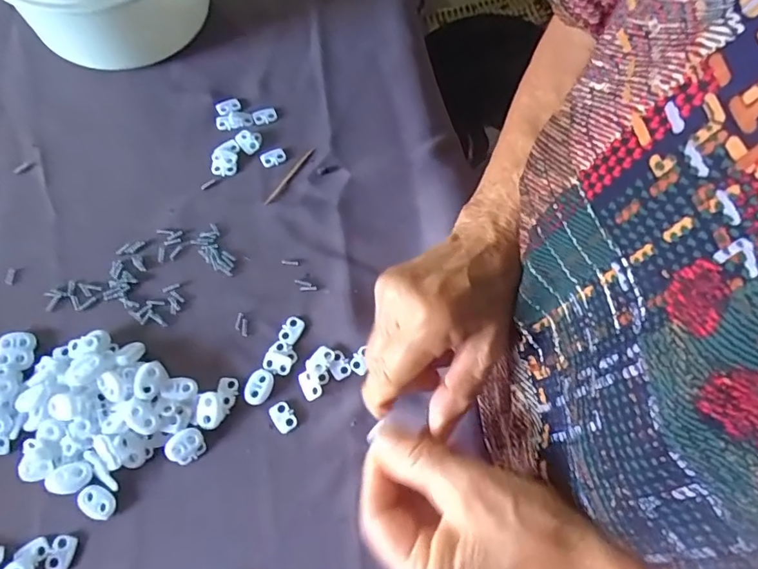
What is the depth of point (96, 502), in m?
0.298
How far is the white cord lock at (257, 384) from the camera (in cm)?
33.0
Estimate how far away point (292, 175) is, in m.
0.393
